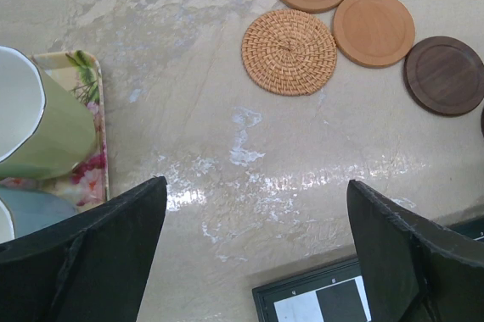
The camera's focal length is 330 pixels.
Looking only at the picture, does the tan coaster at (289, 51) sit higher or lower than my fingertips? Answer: Higher
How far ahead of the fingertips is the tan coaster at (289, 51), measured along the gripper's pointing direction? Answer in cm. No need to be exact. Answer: 21 centimetres
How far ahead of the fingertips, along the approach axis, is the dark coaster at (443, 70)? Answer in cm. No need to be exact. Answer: 20 centimetres
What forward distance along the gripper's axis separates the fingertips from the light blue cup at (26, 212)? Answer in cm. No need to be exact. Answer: 2 centimetres
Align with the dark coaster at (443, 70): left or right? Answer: Right
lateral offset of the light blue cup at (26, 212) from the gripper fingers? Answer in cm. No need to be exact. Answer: Left by 15 centimetres
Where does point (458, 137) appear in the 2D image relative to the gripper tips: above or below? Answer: Above
